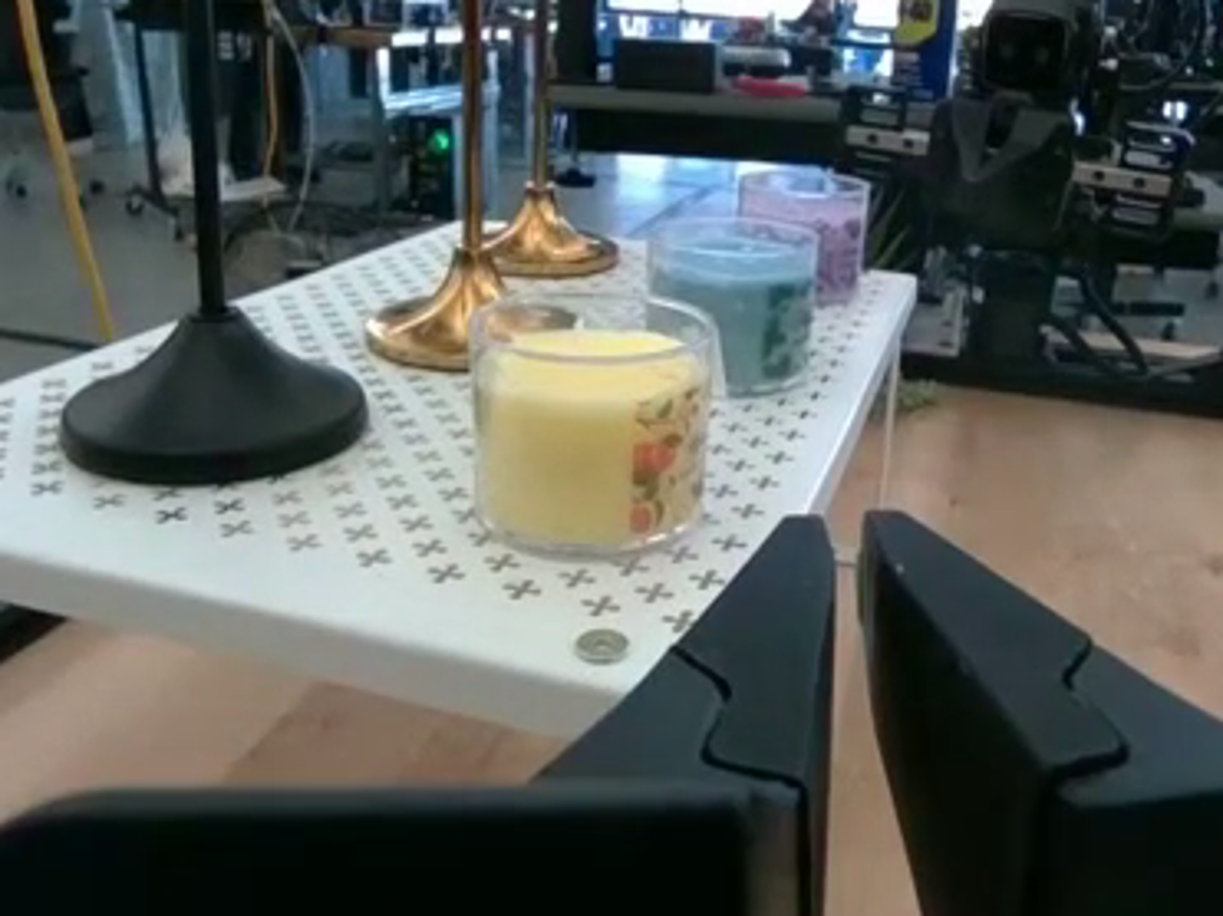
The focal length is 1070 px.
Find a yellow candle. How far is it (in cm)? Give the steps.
Position in the image: (588, 397)
Opposite edges: (479, 441), (700, 441)
Apparent size = 700 - 479 = 221 px
True size ~ 4.5 cm
Depth = focal length * true size / apparent size = 1070 * 4.5 / 221 = 21.8 cm
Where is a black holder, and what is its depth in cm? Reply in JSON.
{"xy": [222, 413], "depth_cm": 24.0}
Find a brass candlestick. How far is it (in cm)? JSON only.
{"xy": [538, 248], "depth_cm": 42.5}
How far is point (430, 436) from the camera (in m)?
0.269
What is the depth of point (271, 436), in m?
0.240
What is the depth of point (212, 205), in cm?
24.9
